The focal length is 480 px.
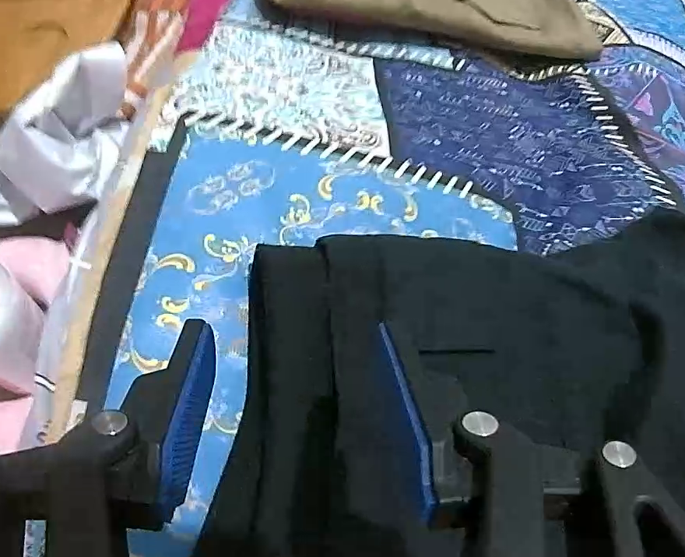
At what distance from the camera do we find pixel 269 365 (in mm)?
168

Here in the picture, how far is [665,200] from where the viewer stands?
26.8cm

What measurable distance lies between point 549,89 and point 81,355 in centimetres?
41.6

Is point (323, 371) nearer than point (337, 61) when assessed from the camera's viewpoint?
Yes

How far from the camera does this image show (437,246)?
19.5cm

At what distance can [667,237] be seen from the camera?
0.751 feet

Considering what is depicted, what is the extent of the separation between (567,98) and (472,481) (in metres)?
0.39

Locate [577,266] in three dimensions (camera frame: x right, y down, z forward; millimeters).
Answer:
(112, -3, 209)

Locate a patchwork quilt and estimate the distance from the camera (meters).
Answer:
(489, 132), 0.315 meters

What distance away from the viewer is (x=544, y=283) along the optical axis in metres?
0.20

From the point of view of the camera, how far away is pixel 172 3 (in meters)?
0.45

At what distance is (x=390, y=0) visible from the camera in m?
0.33

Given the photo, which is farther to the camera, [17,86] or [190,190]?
[17,86]

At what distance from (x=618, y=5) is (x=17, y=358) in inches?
29.78

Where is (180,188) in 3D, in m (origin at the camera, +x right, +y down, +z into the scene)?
(-0.073, -0.040, 0.204)

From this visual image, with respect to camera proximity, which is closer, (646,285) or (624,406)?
(624,406)

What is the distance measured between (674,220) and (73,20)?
515 millimetres

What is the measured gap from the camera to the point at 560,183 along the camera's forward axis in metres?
0.30

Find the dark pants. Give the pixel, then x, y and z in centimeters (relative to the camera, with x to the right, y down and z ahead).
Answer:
[567, 357], at (9.6, 3.6, 18.7)
